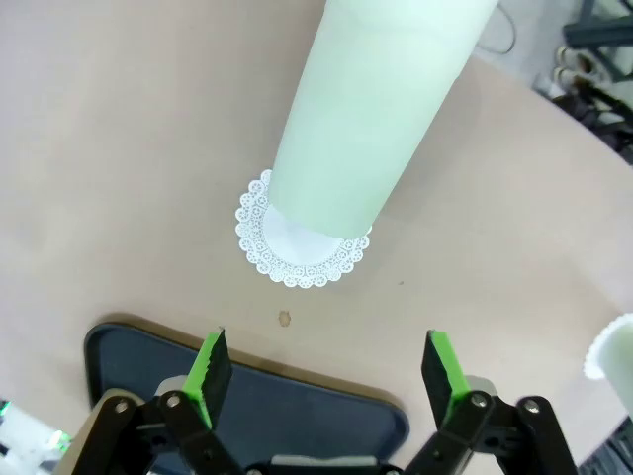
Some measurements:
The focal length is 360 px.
1. dist the coaster at pixel (297, 247) to the spot at pixel (194, 87)?
about 13.3 cm
2. Tell me the distance between the camera and the spot at pixel (523, 236).
about 23.0 cm
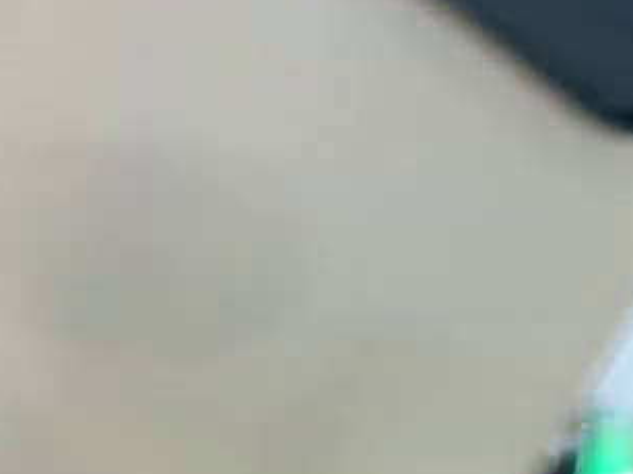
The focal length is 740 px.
3. dist the spot at pixel (102, 223) to the spot at pixel (504, 27)?
about 20.1 cm
4. Tell me the distance between the camera and the spot at pixel (287, 448).
about 34.9 cm
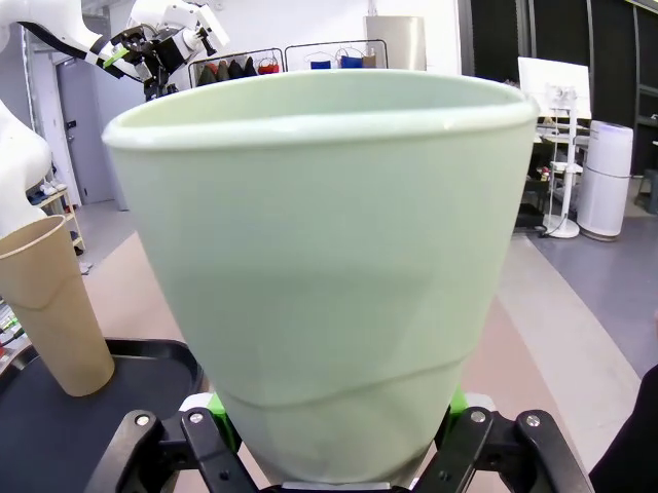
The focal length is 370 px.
5. dist the spot at pixel (510, 38) to the spot at pixel (538, 325)?
about 305.9 cm
6. Tell me the distance between the camera and the spot at pixel (611, 103).
about 297.6 cm
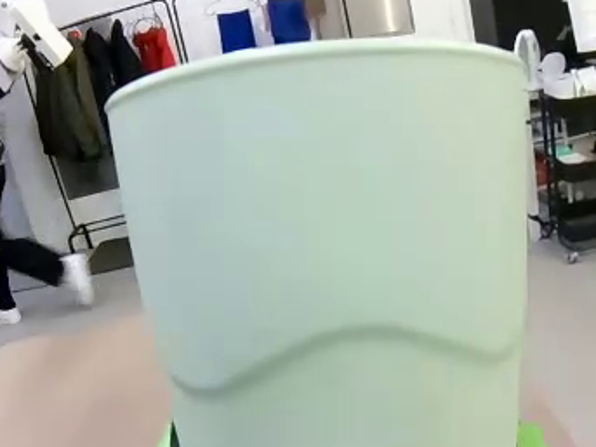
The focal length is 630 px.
7. dist the spot at pixel (383, 260) to the spot at pixel (245, 239)?
about 1.9 cm
8. Tell me the distance between the camera and the spot at pixel (70, 174).
about 355.2 cm
